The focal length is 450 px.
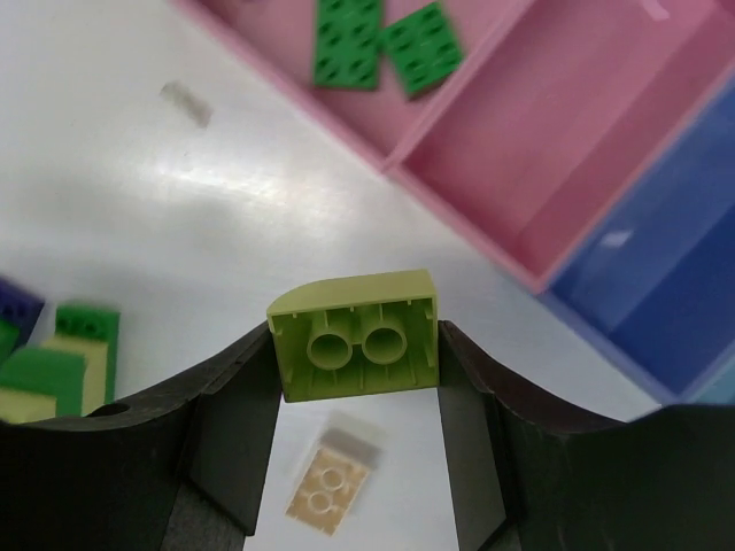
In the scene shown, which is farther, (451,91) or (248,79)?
(248,79)

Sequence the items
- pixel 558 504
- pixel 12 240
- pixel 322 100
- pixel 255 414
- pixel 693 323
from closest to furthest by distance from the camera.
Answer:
pixel 558 504
pixel 255 414
pixel 693 323
pixel 322 100
pixel 12 240

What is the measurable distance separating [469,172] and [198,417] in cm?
19.1

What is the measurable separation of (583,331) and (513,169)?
3.84 inches

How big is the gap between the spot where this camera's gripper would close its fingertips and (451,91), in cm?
9.2

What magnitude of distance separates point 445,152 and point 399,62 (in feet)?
0.160

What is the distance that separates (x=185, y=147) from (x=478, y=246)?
169mm

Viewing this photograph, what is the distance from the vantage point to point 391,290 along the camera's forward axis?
13.2 cm

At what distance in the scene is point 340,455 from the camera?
0.242m

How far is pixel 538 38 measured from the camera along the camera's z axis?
0.725ft

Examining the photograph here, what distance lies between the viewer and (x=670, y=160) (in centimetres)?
22.7

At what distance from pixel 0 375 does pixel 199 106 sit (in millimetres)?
166

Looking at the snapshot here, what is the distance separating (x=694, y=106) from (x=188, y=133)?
23.0 centimetres

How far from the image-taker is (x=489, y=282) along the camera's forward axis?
0.802 feet

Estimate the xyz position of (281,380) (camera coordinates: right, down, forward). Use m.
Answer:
(-0.029, 0.032, 0.135)

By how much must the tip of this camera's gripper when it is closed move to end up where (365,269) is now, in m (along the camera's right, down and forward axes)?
(-0.001, -0.021, 0.097)

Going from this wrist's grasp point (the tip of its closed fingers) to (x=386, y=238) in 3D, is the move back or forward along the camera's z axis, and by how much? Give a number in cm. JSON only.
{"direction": "forward", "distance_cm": 9.4}

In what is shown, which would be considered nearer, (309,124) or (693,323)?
(693,323)

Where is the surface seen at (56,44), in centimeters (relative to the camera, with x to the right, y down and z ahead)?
(-17.0, -12.1, 23.6)

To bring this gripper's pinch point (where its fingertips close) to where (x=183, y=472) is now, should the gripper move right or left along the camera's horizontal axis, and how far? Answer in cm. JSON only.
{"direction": "left", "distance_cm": 2.5}

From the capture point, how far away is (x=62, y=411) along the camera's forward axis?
0.727 feet

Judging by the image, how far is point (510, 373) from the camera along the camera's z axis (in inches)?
3.85

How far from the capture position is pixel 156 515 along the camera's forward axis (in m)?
0.066

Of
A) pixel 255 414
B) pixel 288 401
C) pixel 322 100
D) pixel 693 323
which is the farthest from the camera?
pixel 322 100

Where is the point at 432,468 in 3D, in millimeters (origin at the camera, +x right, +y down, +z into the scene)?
(32, 115, 262)

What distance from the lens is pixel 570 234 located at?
0.177 meters
